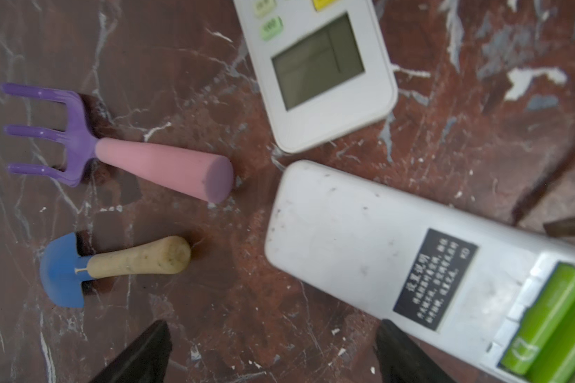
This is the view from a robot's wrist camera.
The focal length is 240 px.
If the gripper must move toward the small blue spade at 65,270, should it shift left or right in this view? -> left
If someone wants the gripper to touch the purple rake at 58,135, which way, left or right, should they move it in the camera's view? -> left
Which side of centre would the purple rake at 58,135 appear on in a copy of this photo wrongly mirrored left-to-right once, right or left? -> right
